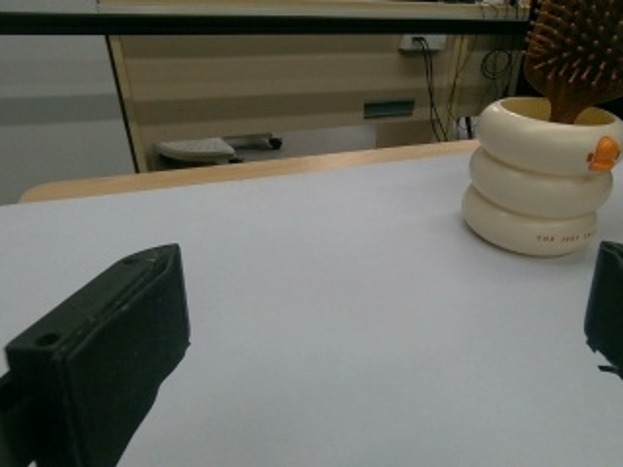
Camera-to-pixel column 269, row 257 range?
about 30.4 cm
What's the distance to pixel column 86, row 166 from the camera position?
about 131.6 cm
Does the gap between the lens and pixel column 180, row 308 exceed 5 cm?
yes
Pixel column 396, row 415 or pixel column 565, row 203, which one's closer?
pixel column 396, row 415
What's the distance from my viewpoint to pixel column 585, row 37?
about 27.7 cm
How far is pixel column 534, row 392 from where the picture was taken?
about 20.1 cm
How far apart, point to point, are pixel column 269, row 257 and pixel column 86, row 166?
about 121.9 cm
Between pixel column 396, row 415 and pixel column 180, row 308, what's the distance?
about 14.0 cm
